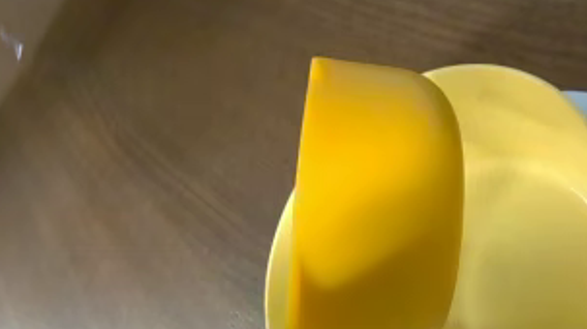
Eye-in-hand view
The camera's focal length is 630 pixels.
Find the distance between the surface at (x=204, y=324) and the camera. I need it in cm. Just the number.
37.0

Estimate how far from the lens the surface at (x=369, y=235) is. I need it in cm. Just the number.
10.8

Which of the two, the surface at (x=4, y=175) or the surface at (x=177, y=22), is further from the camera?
surface at (x=4, y=175)

